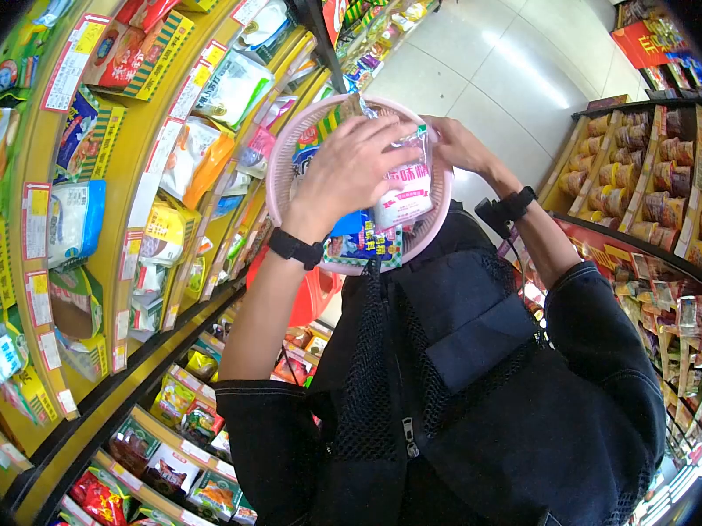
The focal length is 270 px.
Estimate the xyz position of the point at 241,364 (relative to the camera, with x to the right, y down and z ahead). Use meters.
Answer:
(-0.129, 0.119, 0.284)

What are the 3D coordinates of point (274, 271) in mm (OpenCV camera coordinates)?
(-83, 9, 286)

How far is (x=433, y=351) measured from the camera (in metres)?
0.268

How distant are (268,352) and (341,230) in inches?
9.56

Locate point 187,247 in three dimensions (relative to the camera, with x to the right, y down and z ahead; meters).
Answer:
(-0.360, -0.038, 0.518)

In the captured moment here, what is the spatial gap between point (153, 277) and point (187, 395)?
426mm

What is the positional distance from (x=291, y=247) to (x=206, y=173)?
27.4 cm

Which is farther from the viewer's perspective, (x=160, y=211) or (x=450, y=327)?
(x=160, y=211)

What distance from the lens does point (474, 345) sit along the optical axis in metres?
0.264

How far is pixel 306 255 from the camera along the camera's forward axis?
0.302 meters

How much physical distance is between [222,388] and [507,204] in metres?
0.459

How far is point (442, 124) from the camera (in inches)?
13.62

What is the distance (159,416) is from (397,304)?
890 millimetres

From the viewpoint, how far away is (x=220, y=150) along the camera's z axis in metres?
0.409

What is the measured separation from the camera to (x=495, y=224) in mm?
382

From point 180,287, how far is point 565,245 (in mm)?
822

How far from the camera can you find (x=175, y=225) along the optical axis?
46.0 cm

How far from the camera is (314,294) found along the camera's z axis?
102.3 centimetres

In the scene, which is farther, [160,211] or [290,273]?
[160,211]

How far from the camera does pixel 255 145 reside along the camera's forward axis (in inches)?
24.69
